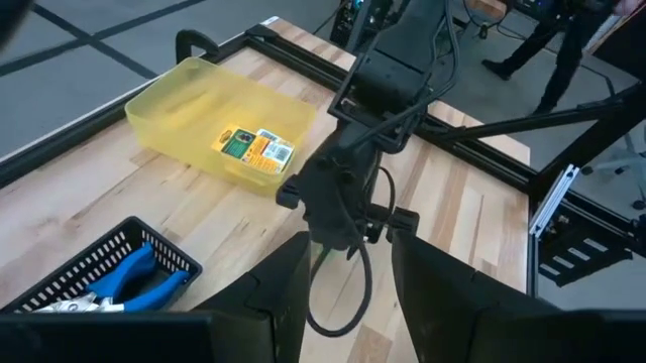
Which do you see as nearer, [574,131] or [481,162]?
[481,162]

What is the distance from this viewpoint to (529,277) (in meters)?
0.559

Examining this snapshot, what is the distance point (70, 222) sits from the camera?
1.354ft

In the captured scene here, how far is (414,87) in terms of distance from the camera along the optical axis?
30.6cm

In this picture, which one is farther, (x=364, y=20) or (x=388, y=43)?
(x=364, y=20)

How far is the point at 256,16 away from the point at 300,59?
2.210 meters

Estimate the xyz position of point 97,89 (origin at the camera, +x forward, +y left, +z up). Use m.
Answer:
(1.696, 1.192, 0.502)

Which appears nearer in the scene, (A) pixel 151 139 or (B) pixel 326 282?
(B) pixel 326 282

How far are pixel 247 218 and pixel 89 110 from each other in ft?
5.185

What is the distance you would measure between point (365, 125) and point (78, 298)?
344mm

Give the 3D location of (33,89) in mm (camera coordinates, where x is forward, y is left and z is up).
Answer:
(1585, 1425, 469)

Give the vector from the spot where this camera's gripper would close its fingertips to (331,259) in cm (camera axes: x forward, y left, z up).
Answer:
(37.0, 0.1, -9.0)

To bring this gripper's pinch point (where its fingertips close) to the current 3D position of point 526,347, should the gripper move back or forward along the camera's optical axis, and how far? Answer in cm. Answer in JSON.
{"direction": "back", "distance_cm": 6.3}

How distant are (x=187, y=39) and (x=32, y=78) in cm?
153.1

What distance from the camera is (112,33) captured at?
2.013m

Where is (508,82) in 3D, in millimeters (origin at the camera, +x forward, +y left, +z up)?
(3072, -1733, 974)

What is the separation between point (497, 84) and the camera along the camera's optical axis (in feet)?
9.735

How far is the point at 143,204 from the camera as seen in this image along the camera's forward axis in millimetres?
455

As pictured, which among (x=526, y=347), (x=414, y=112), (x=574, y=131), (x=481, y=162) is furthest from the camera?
(x=574, y=131)

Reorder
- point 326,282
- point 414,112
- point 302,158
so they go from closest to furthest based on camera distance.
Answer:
point 414,112
point 326,282
point 302,158

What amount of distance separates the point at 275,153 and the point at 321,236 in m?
0.232

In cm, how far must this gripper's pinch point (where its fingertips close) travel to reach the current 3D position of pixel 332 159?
18.0

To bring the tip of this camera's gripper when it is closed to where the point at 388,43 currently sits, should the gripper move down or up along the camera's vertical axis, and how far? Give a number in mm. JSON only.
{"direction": "up", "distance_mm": 156}

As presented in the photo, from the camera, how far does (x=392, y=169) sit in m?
0.635

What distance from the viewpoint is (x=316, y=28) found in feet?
9.072

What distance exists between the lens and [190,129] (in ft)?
1.839

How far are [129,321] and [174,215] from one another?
1.525 ft
